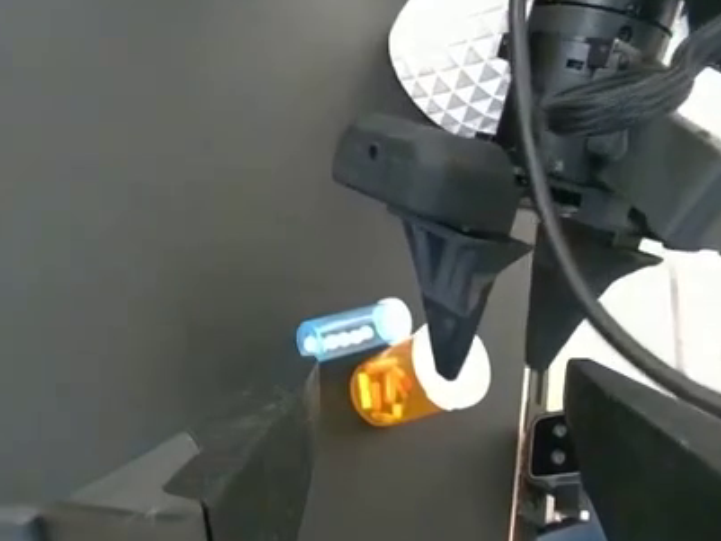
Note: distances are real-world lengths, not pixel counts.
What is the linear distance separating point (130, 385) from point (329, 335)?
10.1 centimetres

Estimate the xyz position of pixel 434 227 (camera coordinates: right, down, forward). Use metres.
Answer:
(0.026, -0.015, 0.205)

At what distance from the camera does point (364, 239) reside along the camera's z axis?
0.370 meters

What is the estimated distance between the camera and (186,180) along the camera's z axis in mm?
313

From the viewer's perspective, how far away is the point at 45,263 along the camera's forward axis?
25.7 cm

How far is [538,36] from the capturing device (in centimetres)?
22.3

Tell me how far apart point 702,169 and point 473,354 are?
0.140m

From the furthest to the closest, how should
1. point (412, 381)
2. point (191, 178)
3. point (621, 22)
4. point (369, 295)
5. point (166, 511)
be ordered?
point (369, 295), point (191, 178), point (412, 381), point (621, 22), point (166, 511)

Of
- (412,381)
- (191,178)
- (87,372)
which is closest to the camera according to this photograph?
(87,372)

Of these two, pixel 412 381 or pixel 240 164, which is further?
pixel 240 164

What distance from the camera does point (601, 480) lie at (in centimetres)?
8.9

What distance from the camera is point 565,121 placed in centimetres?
20.9

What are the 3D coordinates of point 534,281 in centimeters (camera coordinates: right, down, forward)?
(8.9, 0.6, 29.3)

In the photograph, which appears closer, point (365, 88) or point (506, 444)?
point (506, 444)

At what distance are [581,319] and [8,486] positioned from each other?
9.76 inches

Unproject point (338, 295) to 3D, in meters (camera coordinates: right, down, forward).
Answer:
(-0.012, 0.015, 0.340)

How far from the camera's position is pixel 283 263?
1.076 ft

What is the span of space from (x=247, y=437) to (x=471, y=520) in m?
0.296

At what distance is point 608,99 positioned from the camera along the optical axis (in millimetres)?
198

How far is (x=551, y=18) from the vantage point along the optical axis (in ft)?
0.715

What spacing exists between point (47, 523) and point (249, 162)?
1.047 feet

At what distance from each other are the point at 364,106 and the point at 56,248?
9.31 inches

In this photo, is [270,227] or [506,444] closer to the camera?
[270,227]
